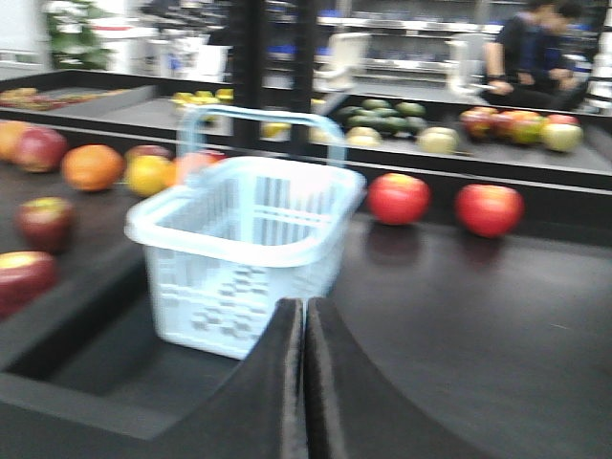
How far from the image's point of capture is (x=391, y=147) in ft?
4.382

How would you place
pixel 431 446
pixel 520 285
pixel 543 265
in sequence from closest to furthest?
pixel 431 446, pixel 520 285, pixel 543 265

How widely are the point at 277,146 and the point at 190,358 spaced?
68.3cm

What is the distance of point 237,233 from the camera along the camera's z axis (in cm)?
70.7

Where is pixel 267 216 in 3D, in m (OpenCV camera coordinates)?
(-0.055, 0.002, 0.701)

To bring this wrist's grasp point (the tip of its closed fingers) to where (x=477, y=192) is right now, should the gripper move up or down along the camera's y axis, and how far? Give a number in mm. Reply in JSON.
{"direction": "up", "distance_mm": 69}

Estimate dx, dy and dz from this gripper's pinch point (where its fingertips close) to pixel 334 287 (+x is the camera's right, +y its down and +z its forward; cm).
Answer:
(4.2, 7.0, 53.6)

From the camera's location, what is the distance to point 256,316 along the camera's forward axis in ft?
1.528

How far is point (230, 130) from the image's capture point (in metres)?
1.053

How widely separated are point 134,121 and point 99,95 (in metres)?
0.529

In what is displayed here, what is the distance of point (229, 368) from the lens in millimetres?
496

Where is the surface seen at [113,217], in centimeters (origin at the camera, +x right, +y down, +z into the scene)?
(-33.5, 0.4, 83.8)

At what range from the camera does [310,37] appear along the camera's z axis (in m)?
0.941

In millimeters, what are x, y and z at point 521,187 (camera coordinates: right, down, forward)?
(409, -52, 897)

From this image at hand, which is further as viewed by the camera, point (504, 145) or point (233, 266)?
point (504, 145)

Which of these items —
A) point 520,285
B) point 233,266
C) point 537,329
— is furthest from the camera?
point 520,285

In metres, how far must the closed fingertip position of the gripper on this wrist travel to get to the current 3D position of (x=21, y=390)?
0.341

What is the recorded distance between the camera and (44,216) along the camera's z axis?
2.200 feet

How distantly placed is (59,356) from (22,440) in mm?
107

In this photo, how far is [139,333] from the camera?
53.7 centimetres

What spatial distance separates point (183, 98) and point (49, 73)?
2.332 ft

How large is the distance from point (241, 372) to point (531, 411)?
47.2 cm

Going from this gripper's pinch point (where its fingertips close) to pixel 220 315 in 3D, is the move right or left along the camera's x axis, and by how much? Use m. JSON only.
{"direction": "left", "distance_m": 0.085}

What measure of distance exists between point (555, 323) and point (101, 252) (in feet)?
2.076

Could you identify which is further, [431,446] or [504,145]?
[504,145]

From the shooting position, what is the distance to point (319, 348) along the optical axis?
91mm

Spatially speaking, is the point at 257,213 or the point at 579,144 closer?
the point at 257,213
